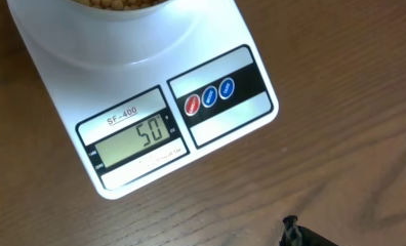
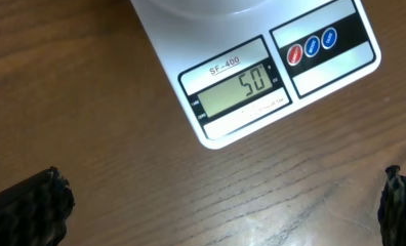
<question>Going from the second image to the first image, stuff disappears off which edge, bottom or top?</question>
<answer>bottom</answer>
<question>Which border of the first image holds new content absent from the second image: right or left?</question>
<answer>right</answer>
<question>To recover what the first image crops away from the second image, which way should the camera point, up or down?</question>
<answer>down</answer>
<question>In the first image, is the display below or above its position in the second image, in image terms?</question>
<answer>below</answer>
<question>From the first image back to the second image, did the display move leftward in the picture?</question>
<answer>no</answer>
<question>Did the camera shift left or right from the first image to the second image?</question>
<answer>left</answer>
